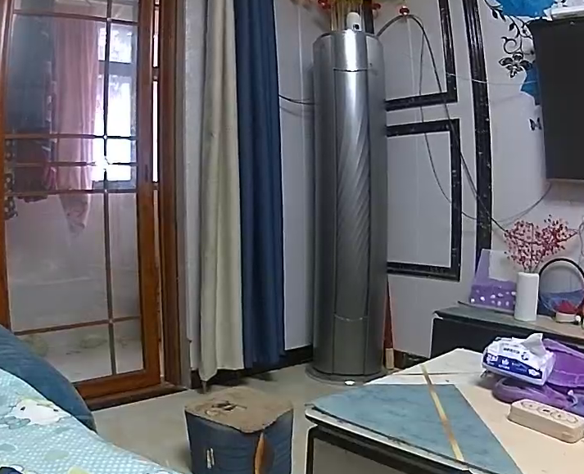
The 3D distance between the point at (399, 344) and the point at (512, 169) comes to 112 cm.
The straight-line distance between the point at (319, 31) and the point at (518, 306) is 189 cm.
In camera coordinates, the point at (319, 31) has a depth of 282 cm.
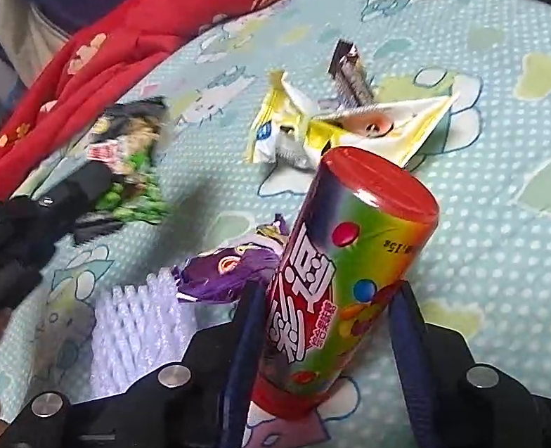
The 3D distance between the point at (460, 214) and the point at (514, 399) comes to 11 cm.
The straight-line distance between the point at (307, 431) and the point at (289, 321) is 5 cm.
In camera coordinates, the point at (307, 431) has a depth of 14 cm.
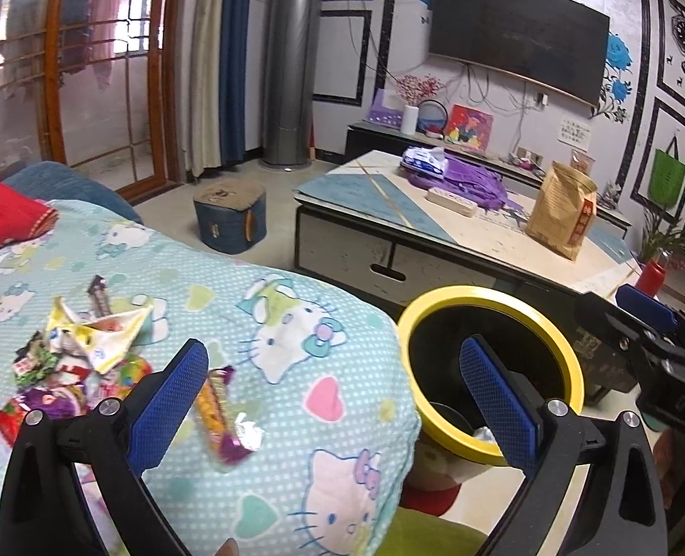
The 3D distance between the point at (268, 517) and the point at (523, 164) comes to 217 cm.
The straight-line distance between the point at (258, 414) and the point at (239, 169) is 234 cm.
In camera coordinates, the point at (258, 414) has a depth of 19 cm.
